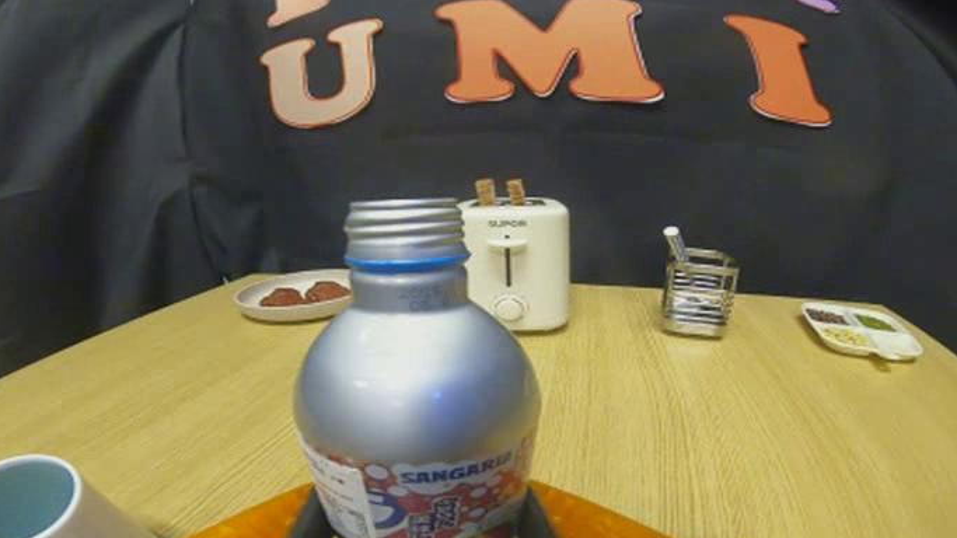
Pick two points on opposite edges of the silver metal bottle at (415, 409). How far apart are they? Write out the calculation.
Actual span ≈ 4.8 cm
Edges: (294, 409), (538, 409)
Span in pixels = 538 − 294 = 244 px
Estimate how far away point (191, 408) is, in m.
0.33
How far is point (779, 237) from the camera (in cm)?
54.2
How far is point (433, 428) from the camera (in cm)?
8.0
